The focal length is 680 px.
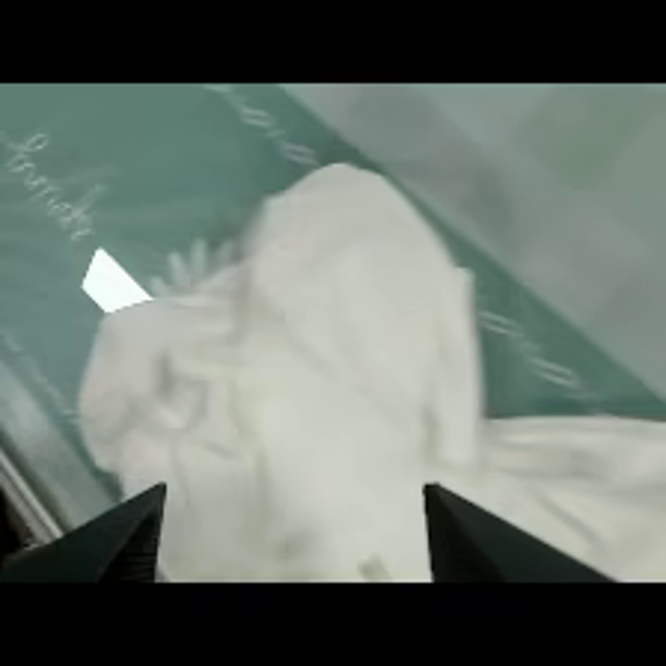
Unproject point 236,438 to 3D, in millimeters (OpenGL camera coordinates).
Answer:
(-31, -41, -406)

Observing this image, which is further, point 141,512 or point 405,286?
point 405,286

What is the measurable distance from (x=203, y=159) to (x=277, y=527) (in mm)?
222

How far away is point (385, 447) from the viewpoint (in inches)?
14.32

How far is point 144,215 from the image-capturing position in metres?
0.42

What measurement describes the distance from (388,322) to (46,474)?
29.6cm

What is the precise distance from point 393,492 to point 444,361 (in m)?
0.07

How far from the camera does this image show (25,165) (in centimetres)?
47.6

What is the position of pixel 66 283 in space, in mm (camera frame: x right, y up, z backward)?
(-154, 60, -473)

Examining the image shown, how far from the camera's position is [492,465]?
1.130 feet

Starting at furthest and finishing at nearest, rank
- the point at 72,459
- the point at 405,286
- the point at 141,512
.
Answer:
the point at 72,459
the point at 405,286
the point at 141,512

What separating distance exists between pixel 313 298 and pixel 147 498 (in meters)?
0.21

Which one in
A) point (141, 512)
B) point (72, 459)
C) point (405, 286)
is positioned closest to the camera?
point (141, 512)

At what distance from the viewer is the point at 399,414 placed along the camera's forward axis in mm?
359

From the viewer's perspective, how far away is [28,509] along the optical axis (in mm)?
497

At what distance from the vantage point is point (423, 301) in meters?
0.35

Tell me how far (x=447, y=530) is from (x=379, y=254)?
0.677ft

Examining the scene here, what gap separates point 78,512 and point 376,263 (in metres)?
0.29

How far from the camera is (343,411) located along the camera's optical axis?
371 millimetres

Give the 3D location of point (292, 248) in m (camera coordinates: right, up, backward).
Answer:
(0.002, 0.066, -0.370)

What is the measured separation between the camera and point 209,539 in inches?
16.71
